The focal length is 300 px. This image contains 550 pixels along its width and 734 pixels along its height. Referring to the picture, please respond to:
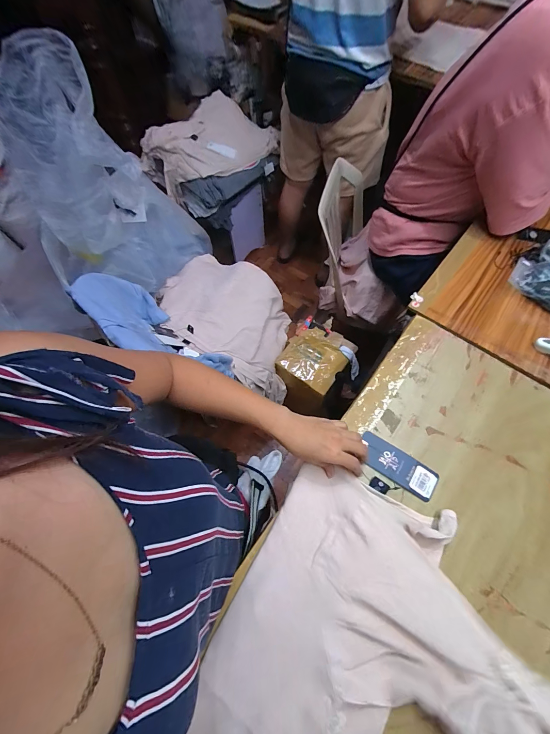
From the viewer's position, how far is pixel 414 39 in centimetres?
103.8

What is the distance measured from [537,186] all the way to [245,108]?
1690 mm

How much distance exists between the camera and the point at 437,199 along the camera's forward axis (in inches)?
28.05

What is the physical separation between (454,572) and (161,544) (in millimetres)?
380

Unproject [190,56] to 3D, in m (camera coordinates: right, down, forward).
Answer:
(-0.571, -2.100, 2.028)

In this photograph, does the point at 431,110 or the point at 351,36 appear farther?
the point at 351,36

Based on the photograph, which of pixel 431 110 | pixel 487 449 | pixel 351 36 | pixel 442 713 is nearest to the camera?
pixel 442 713

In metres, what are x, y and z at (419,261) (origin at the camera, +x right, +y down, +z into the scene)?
(0.390, -0.285, 0.810)

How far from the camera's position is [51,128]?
0.816 meters

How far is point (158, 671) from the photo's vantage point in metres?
0.192

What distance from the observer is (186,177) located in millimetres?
1275

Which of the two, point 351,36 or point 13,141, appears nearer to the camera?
point 13,141

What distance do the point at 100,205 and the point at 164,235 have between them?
0.625 ft

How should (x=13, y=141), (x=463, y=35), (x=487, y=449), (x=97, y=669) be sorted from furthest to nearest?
(x=463, y=35) → (x=13, y=141) → (x=487, y=449) → (x=97, y=669)

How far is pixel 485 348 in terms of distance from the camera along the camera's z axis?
536mm

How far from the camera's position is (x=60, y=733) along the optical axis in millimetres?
151

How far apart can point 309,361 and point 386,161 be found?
90.6 cm

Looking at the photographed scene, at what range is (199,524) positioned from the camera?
0.807 feet

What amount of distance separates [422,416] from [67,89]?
1.207 m

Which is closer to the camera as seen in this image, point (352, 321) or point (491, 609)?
point (491, 609)

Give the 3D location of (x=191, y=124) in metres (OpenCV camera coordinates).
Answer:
(-0.373, -1.084, 1.342)

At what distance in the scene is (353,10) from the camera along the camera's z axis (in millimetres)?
835

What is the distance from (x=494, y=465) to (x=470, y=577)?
0.511 feet
